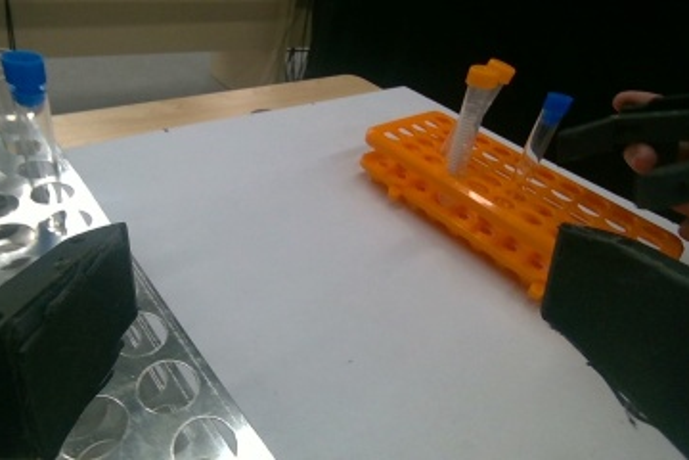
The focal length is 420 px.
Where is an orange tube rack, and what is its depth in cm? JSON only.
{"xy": [502, 211], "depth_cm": 31.1}
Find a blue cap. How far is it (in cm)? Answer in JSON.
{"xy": [22, 62], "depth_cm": 17.5}
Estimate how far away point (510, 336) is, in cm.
28.0
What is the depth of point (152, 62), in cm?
233.0
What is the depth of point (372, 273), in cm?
30.4
